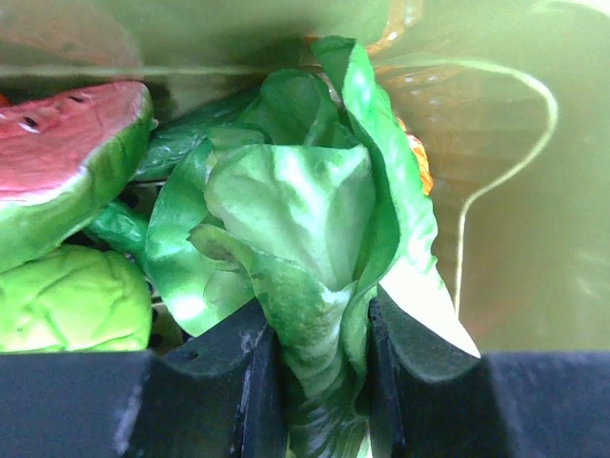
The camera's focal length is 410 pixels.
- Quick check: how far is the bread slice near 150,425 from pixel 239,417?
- Bread slice not found
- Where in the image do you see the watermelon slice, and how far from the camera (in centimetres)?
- 33,172, 13.6 centimetres
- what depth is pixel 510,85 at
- 15.6 centimetres
